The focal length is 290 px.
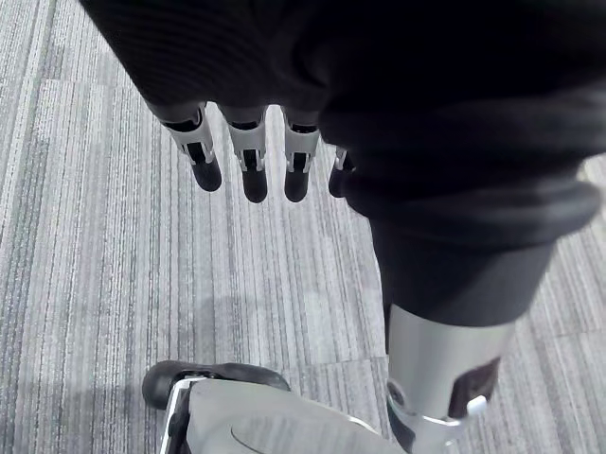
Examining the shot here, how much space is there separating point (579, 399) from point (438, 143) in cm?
76.2

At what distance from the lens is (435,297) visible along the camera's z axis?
62mm

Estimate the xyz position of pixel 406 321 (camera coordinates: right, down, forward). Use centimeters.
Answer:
(2.3, 2.1, 7.0)

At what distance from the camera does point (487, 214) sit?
51 millimetres

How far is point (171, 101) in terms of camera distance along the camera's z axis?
94 millimetres

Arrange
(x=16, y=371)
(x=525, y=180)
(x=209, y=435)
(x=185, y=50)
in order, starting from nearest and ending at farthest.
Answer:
1. (x=525, y=180)
2. (x=185, y=50)
3. (x=209, y=435)
4. (x=16, y=371)

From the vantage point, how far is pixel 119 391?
372mm

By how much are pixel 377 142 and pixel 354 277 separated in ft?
1.458

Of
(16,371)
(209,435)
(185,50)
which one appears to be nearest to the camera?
(185,50)

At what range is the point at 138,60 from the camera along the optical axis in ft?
0.254

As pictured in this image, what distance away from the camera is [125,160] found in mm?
454

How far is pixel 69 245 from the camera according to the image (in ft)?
1.325

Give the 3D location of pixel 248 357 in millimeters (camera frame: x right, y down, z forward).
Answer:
(-91, 177, 418)

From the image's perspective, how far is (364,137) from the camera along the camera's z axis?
0.193 ft

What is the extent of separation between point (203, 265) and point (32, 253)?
8.75 inches

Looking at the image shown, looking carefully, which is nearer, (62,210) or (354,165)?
(354,165)

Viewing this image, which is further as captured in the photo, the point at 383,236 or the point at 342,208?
the point at 342,208

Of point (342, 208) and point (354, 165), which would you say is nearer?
point (354, 165)

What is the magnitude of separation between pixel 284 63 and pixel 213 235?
16.48 inches

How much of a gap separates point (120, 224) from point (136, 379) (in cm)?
22.0

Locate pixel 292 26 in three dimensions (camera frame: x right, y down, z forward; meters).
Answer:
(-0.004, -0.041, 0.056)

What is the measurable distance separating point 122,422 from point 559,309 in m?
0.774

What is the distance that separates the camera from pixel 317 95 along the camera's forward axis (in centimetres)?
6.7
